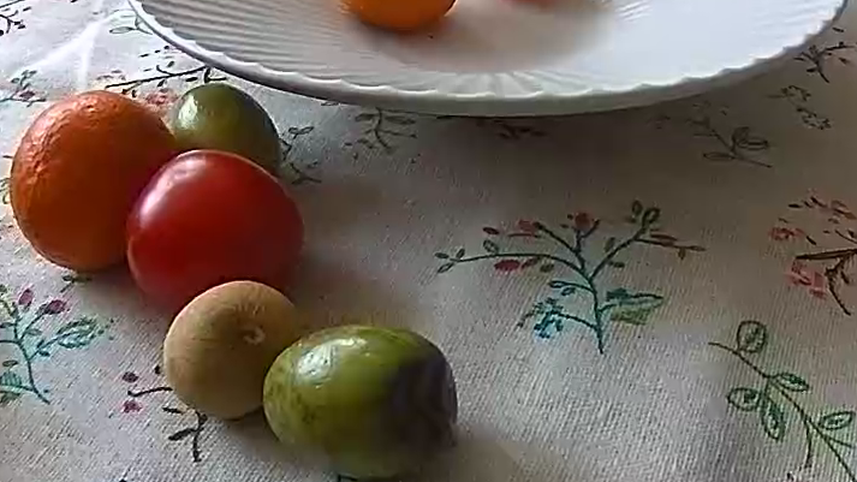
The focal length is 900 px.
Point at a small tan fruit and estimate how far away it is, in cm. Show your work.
Position in the image: (216, 355)
Opposite edges: (191, 408), (263, 283)
Span in the image = sqrt((263 - 191)^2 + (408 - 283)^2) = 144 px
Real span ≈ 2.7 cm
Depth = focal length * real span / span in the image = 900 * 2.7 / 144 = 16.9 cm
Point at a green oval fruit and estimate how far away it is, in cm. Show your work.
Position in the image: (363, 399)
Opposite edges: (263, 403), (456, 403)
Span in the image = 456 - 263 = 193 px
Real span ≈ 3.3 cm
Depth = focal length * real span / span in the image = 900 * 3.3 / 193 = 15.4 cm
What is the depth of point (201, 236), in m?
0.173
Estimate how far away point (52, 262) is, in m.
0.201
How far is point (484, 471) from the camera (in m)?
0.159
